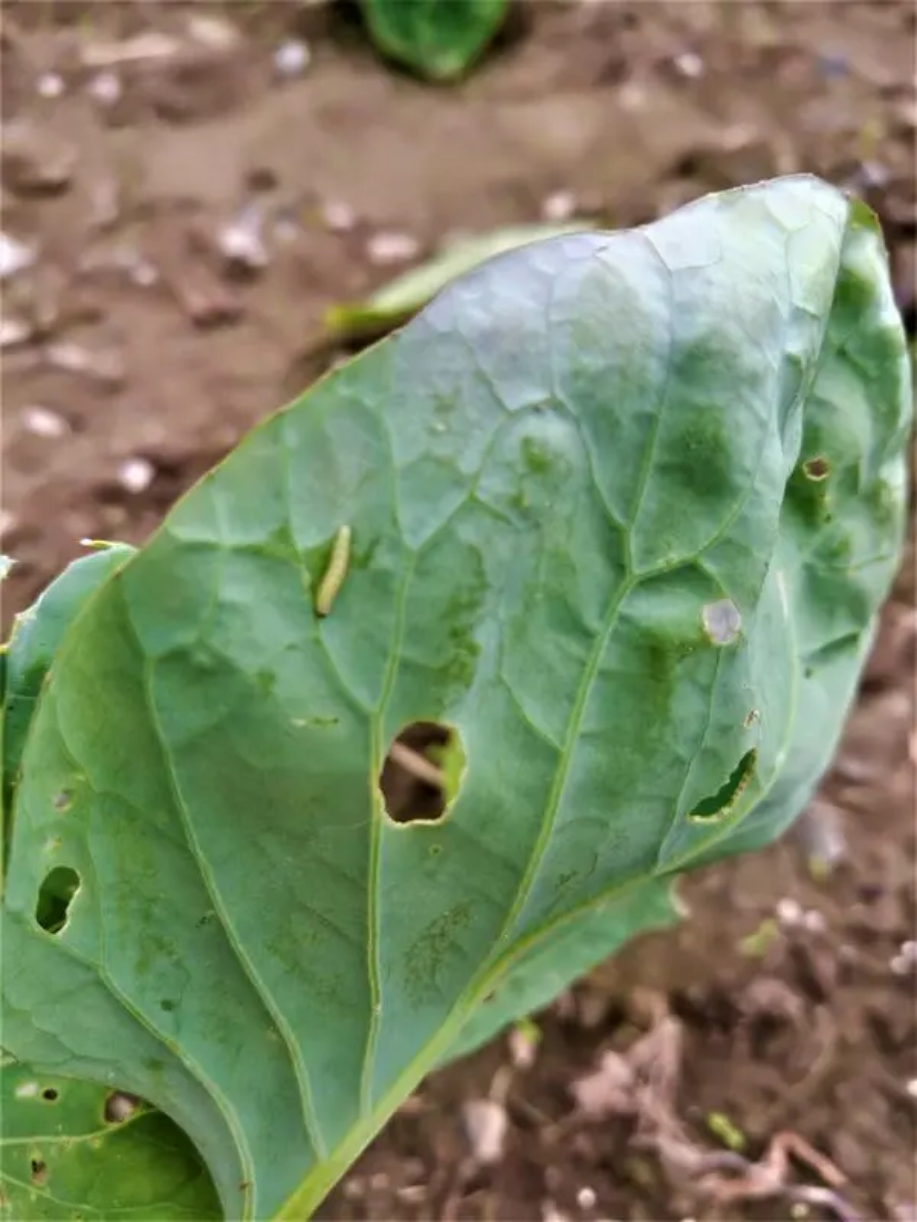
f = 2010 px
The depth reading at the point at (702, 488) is 24.6 cm.
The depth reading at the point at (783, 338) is 24.9 cm.
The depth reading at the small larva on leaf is 23.8 cm.
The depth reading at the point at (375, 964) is 25.5 cm.
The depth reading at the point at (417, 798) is 35.2 cm.
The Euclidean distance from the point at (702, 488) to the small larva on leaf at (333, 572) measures 4.7 cm.
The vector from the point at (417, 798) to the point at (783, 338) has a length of 13.1 cm.
